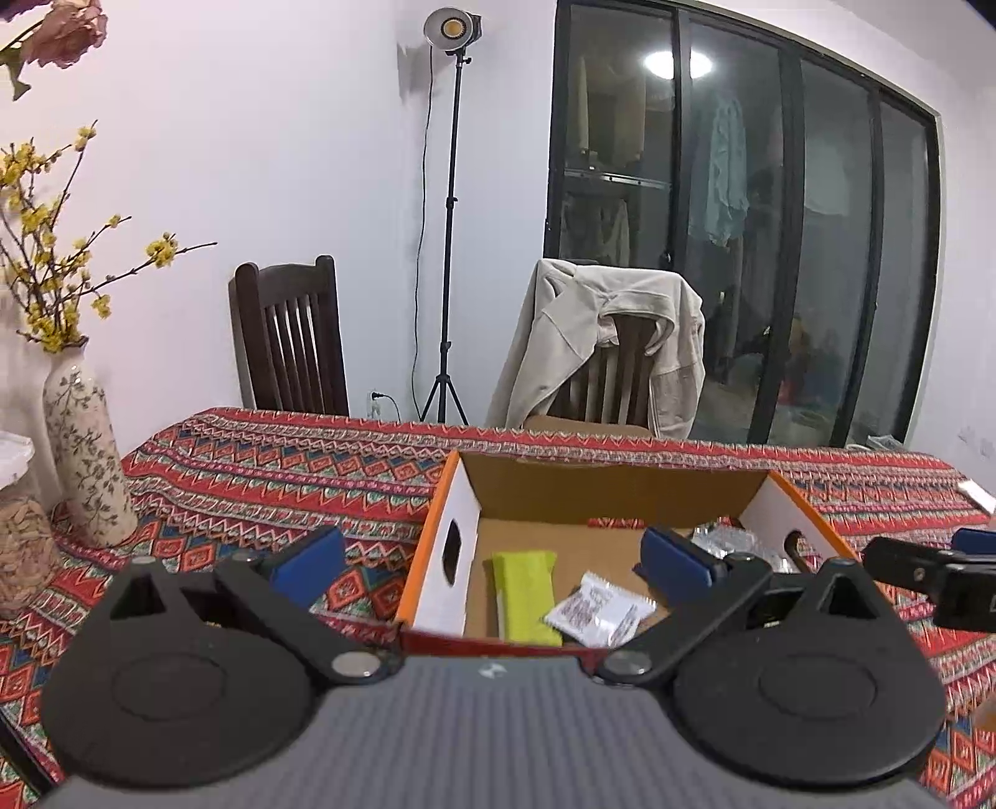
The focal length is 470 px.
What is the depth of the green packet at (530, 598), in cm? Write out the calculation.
True span ≈ 4.2 cm
Opposite edges: (496, 601), (554, 597)
Span in pixels = sqrt((554 - 496)^2 + (601 - 597)^2) = 58 px
Depth = focal length * true span / span in pixels = 470 * 4.2 / 58 = 34.0 cm
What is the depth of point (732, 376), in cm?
221.7
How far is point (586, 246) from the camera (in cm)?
199.0
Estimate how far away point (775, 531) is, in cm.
37.8
